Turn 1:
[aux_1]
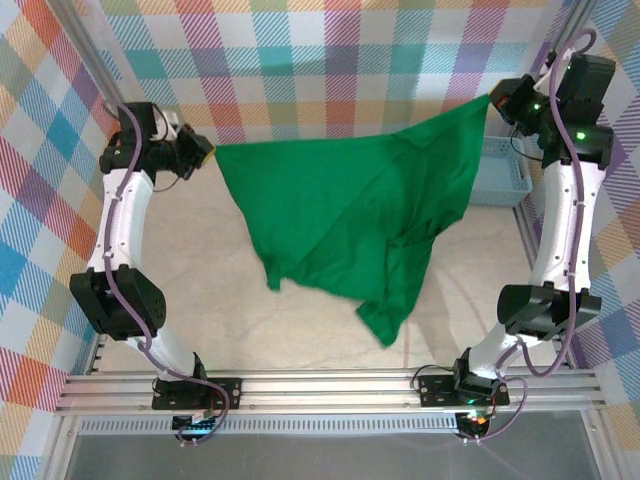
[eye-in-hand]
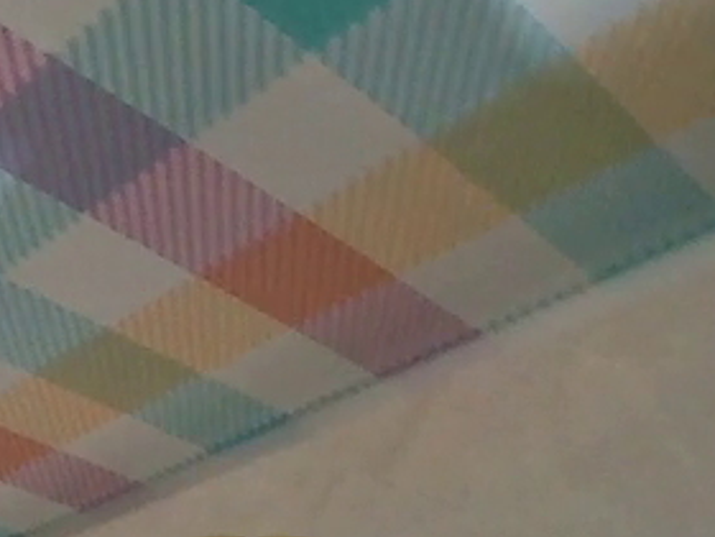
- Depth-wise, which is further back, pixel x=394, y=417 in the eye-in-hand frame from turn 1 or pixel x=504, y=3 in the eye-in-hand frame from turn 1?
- pixel x=394, y=417 in the eye-in-hand frame from turn 1
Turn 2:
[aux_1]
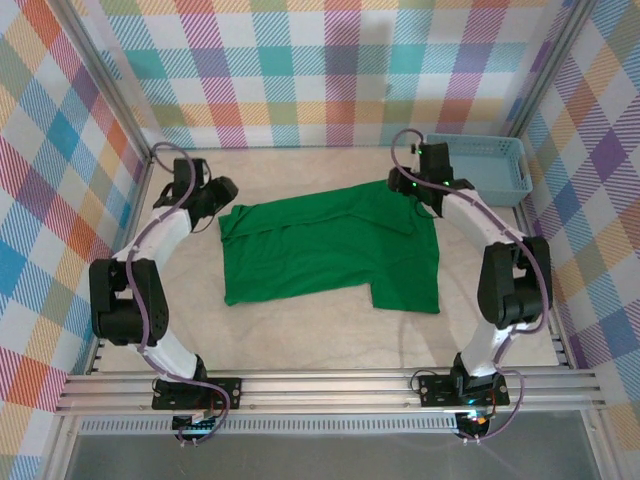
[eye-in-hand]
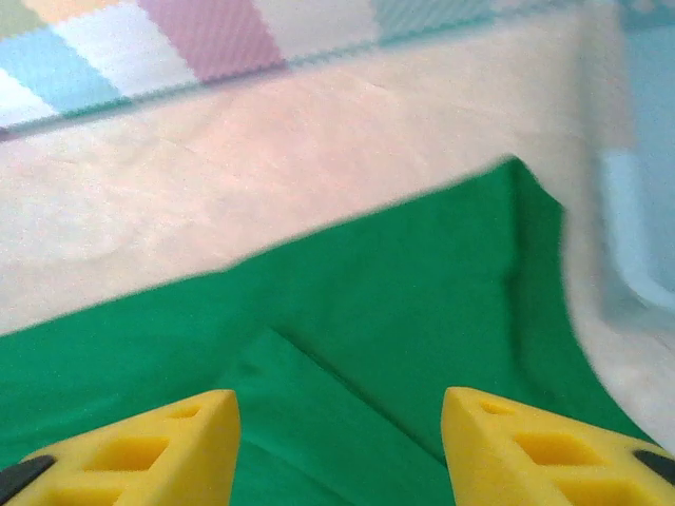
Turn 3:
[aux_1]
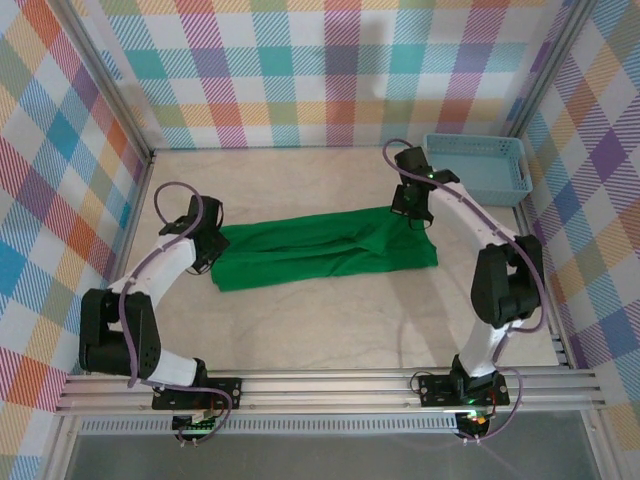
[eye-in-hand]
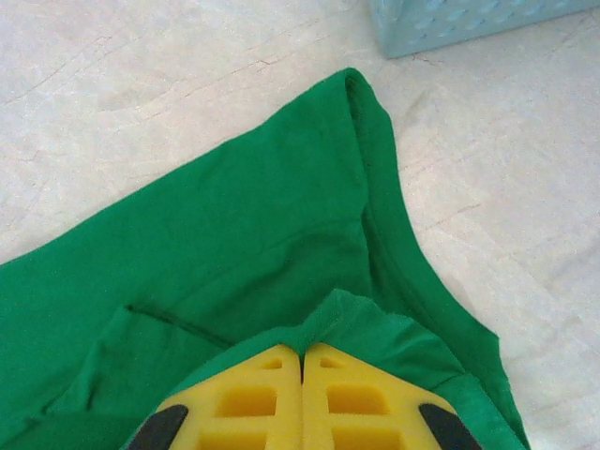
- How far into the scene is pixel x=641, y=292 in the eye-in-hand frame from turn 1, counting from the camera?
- 61.3 centimeters
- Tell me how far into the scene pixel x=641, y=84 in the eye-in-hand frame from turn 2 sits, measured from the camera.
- 24.5 centimeters
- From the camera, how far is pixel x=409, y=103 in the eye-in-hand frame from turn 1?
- 51.0 centimeters
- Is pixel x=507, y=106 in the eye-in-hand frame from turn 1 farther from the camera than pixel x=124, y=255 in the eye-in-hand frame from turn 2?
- yes
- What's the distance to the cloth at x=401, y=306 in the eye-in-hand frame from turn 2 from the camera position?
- 24.6 centimeters
